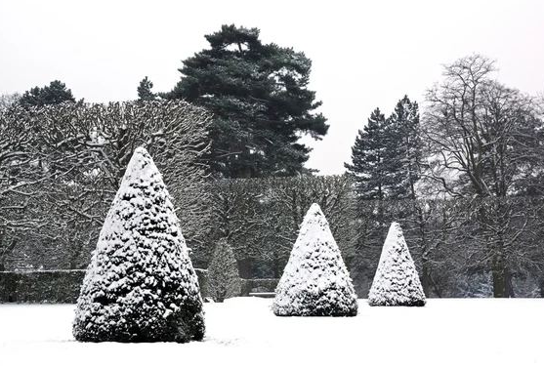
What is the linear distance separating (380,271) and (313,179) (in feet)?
46.2

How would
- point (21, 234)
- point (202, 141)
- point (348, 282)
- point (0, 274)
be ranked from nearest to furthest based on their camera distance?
point (348, 282), point (0, 274), point (21, 234), point (202, 141)

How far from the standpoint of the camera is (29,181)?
25.9m

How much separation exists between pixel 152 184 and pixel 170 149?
1577 centimetres

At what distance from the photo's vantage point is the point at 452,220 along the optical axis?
34.6 meters

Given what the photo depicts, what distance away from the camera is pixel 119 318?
8.85 m

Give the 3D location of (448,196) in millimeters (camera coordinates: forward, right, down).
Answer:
(38843, 10893, 782)

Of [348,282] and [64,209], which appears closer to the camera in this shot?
[348,282]

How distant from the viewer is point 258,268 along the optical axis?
44585mm

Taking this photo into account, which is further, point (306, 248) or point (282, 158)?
point (282, 158)

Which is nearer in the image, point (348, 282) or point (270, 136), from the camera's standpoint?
point (348, 282)

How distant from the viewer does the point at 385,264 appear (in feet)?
66.2

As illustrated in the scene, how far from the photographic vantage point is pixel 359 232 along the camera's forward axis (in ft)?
124

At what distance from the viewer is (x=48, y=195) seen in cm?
2690

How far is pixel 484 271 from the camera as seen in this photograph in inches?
1635

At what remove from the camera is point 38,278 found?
24383 millimetres

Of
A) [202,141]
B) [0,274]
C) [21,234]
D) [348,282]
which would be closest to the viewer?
[348,282]

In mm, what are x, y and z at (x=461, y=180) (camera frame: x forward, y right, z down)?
(39178, 11779, -244)

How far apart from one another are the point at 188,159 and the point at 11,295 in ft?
29.7

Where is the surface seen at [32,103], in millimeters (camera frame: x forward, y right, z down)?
(47714, -18126, -6068)

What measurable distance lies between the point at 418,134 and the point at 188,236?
51.9 feet

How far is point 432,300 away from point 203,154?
59.1 ft

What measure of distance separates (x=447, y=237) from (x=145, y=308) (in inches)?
1108
